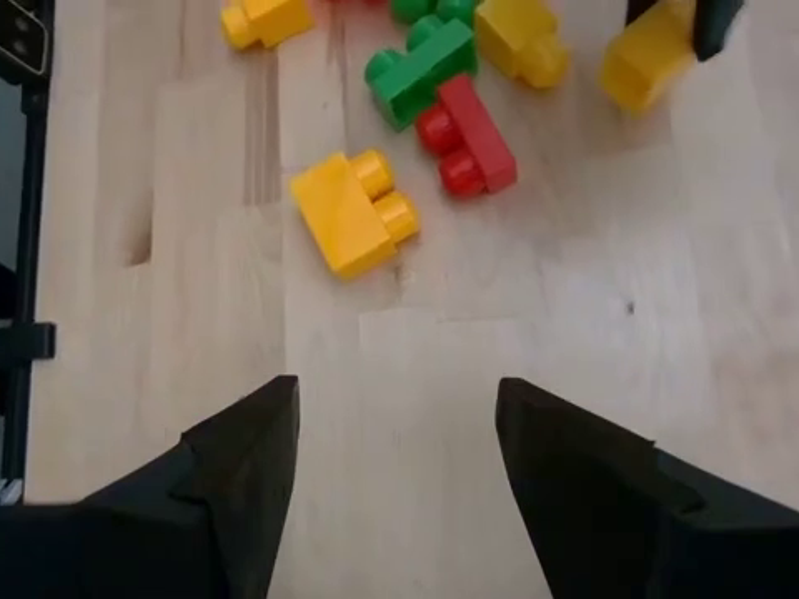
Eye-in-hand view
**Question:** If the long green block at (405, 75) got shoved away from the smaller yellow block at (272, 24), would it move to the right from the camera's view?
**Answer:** Yes.

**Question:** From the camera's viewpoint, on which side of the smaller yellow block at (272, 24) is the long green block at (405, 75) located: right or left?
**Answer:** Right.

